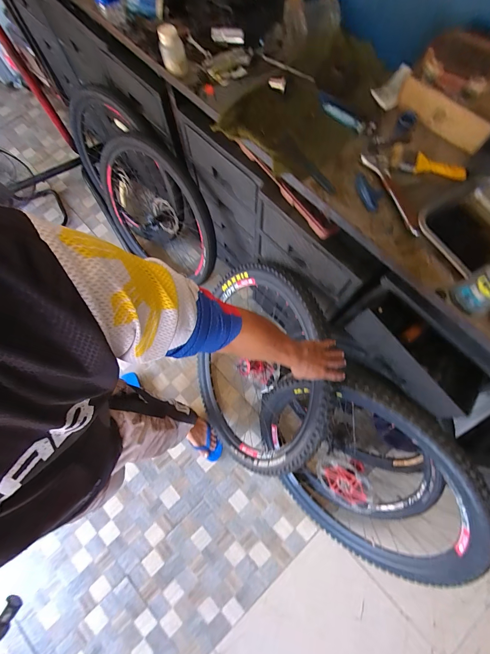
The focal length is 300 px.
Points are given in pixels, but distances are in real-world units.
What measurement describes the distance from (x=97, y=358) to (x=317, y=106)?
776 mm

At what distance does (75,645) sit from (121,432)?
1.217m

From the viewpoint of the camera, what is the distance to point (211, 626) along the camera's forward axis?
1.149 meters

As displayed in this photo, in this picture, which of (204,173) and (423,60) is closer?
(423,60)

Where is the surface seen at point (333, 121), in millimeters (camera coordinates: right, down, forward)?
(208, -482, 709)

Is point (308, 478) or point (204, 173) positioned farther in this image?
point (308, 478)

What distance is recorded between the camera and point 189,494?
1280 mm

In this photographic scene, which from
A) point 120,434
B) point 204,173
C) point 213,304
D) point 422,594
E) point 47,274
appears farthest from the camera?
point 422,594

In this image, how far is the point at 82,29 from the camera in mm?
959

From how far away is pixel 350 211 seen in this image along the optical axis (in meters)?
0.655

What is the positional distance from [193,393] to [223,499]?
1.510 ft

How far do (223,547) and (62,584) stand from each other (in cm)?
64.5

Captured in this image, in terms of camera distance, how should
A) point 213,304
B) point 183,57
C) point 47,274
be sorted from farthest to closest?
1. point 183,57
2. point 213,304
3. point 47,274

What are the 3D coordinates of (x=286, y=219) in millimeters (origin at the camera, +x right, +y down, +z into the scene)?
(107, -277, 776)

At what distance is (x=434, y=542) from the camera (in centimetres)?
87.4

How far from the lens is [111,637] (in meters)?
1.150

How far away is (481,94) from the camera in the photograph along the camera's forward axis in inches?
23.56

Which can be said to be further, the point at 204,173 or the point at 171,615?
the point at 171,615

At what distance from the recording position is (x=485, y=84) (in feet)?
1.908

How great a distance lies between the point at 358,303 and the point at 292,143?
44.7 centimetres

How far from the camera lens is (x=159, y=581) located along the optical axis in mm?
1193

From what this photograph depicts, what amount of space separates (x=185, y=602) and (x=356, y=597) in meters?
0.661

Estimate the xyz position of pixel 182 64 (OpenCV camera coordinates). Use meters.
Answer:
(-0.150, -0.627, 0.723)
